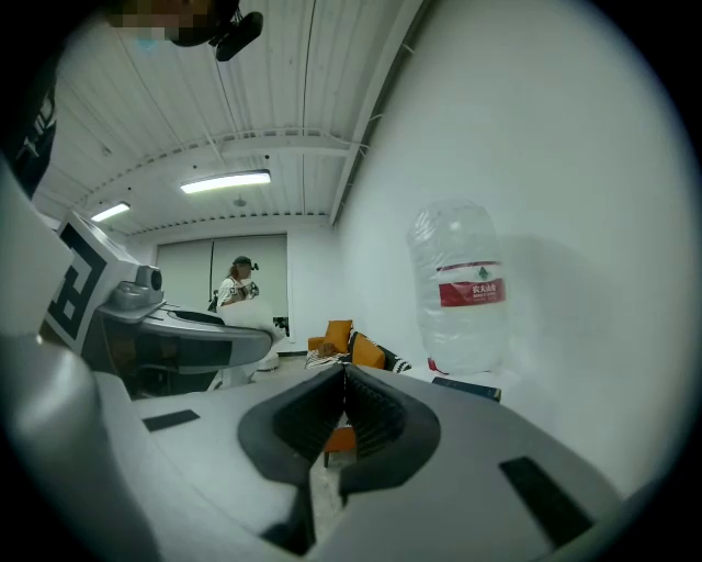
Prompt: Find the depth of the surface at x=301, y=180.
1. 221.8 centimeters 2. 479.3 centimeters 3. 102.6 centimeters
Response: 1.

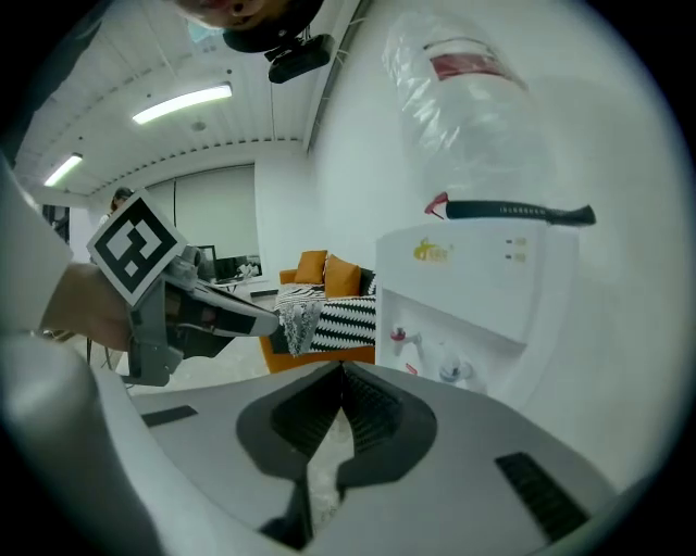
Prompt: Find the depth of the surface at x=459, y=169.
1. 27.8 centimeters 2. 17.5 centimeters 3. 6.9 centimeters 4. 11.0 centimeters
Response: 2.

